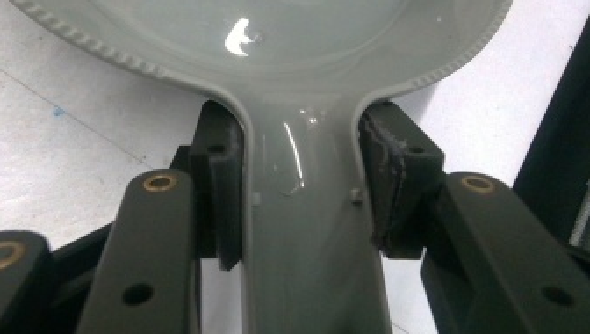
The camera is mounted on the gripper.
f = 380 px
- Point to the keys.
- I can't tell, because I don't see any keys.
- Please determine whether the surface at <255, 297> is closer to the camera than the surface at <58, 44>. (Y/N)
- Y
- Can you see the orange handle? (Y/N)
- N
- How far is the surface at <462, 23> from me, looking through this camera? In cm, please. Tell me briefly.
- It's about 12.3cm away.
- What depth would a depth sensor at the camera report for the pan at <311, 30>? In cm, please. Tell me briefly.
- 13.1cm, roughly.
